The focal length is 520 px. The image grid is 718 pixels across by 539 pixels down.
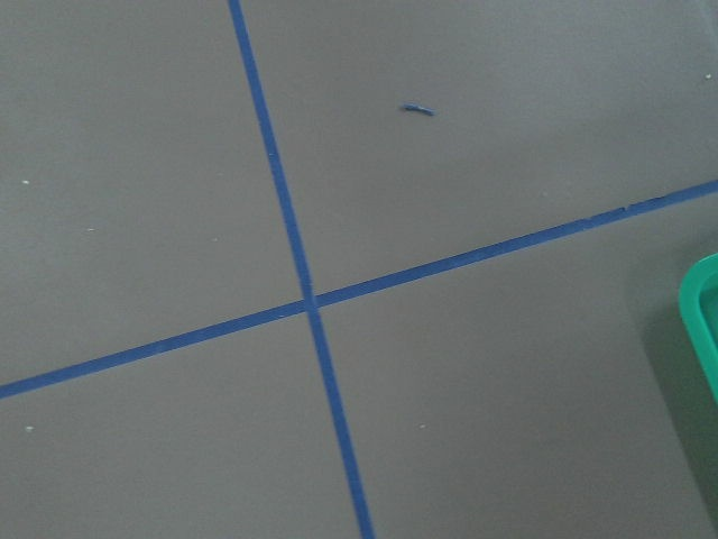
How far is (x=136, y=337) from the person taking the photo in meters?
0.418

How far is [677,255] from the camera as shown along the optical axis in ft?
1.381

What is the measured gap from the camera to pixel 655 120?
1.443 ft

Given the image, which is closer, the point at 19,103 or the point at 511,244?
the point at 511,244

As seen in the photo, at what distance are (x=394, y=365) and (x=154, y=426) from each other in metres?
0.193

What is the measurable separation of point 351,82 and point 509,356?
265 millimetres

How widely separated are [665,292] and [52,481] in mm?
503

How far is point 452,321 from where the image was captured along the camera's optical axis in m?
0.416

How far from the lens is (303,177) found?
0.438 m

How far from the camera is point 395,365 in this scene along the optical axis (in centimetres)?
41.1

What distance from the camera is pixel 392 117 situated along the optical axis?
445mm

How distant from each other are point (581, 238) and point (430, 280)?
128 millimetres

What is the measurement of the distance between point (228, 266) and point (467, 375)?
21.1 cm

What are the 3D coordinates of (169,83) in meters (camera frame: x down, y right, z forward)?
(-0.165, -0.165, 0.455)

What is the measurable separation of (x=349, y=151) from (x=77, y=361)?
27.8 centimetres

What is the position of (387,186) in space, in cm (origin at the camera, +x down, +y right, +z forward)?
(-7.1, 2.3, 43.6)

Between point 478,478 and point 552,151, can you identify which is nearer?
point 478,478

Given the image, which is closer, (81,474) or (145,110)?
(81,474)

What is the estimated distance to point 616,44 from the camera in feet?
1.482

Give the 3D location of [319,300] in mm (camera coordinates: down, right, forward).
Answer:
(22, -33, 421)

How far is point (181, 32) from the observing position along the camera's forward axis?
1.519ft
